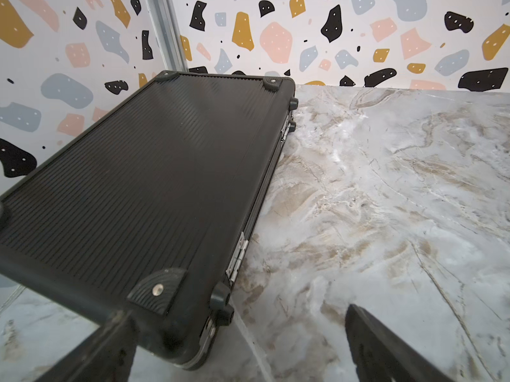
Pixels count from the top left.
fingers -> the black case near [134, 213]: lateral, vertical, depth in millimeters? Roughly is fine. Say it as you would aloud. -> Left by seventy-nine millimetres / up by six millimetres / forward by seventy-five millimetres
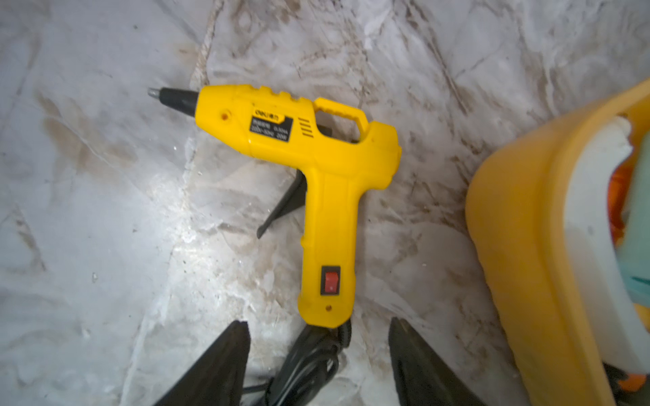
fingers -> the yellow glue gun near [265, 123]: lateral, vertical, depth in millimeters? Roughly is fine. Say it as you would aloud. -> Left by twenty-eight millimetres / up by seventy millimetres / forward by fifty-two millimetres
